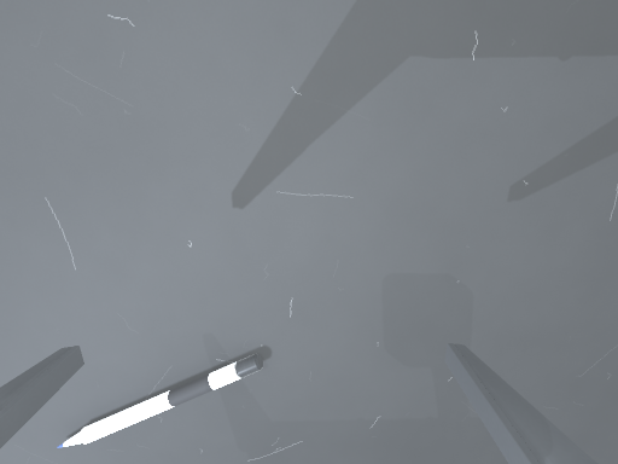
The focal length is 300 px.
Could you figure out which of point (117, 427) and point (421, 108) is farther away? Answer: point (117, 427)
Is point (372, 184) nearer the camera than the pen located at (167, 400), or is it the reverse? Answer: point (372, 184)
the camera and point (536, 348) less than 70 millimeters apart? Reply YES or NO. Answer: NO
